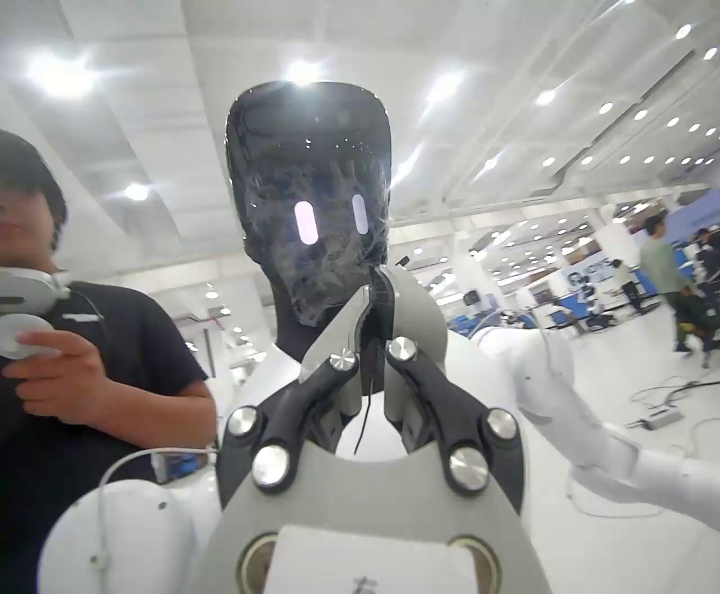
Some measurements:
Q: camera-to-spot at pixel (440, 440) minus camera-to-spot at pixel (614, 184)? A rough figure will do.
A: about -6.0 m
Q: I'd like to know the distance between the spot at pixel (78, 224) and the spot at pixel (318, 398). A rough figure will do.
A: about 5.6 m
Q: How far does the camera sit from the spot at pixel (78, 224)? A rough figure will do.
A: about 3.6 m
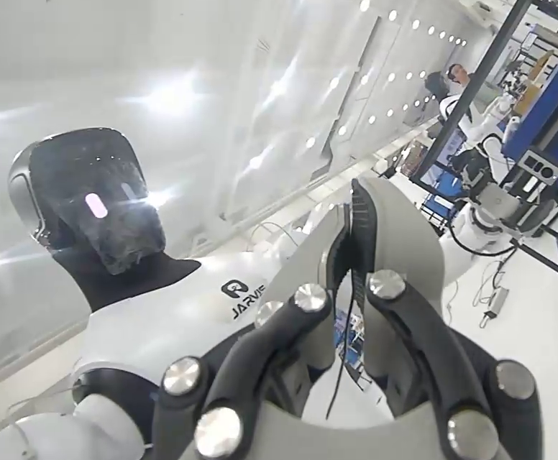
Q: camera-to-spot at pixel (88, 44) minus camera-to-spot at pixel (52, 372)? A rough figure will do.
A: about -1.6 m
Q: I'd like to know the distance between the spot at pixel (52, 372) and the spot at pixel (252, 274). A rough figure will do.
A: about 5.7 m
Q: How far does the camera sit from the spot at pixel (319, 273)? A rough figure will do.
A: about 0.1 m
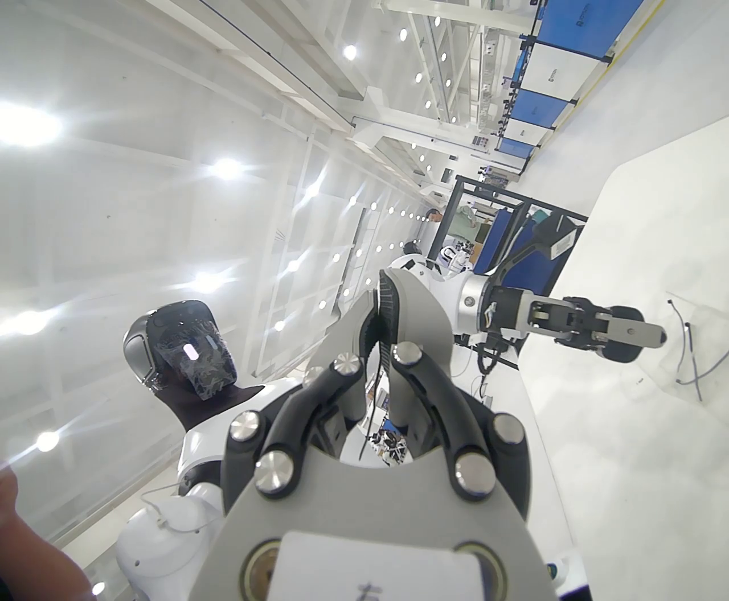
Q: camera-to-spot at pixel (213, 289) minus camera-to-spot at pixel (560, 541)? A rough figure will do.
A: about 3.6 m
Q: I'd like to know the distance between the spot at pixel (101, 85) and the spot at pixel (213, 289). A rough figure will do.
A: about 2.6 m
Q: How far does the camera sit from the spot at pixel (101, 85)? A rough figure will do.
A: about 2.2 m
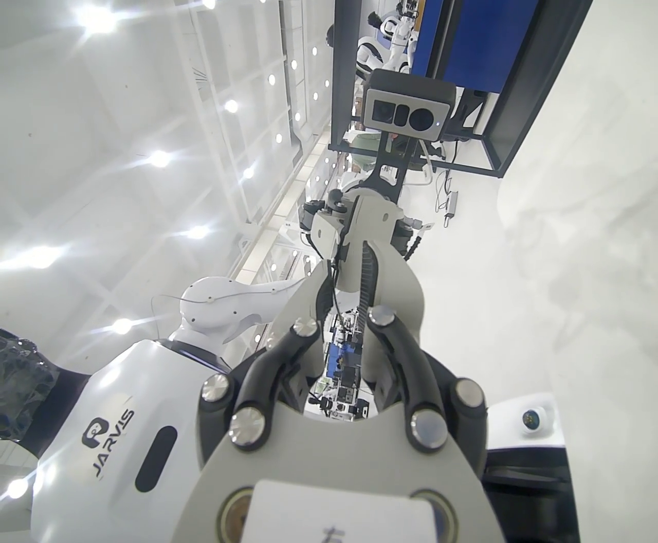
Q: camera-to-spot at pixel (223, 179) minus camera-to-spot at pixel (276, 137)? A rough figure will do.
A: about -1.1 m
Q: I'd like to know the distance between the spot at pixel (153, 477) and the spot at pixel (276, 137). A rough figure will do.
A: about 6.3 m
